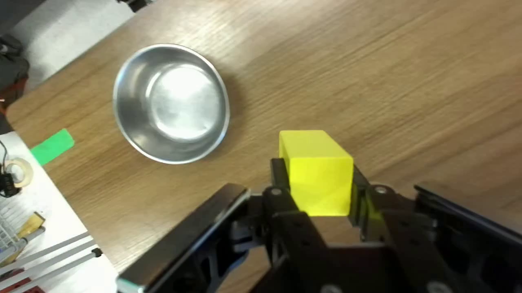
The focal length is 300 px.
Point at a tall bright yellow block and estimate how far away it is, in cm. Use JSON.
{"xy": [320, 187], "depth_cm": 14.5}
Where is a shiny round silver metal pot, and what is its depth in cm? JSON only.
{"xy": [181, 104], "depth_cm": 34.1}
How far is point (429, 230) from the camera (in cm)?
11.6
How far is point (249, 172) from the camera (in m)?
0.359
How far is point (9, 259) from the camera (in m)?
1.135
